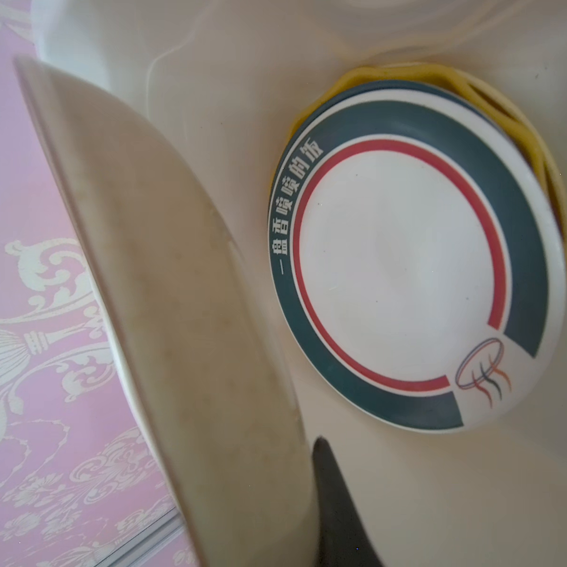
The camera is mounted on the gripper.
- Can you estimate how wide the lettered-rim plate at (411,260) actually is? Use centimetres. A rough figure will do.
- 17 cm or so.
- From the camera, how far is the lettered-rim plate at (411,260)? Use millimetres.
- Close to 177 mm.
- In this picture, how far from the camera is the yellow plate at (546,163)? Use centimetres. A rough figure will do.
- Close to 14 cm.
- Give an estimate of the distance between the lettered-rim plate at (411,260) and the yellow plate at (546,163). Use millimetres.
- That's roughly 70 mm.
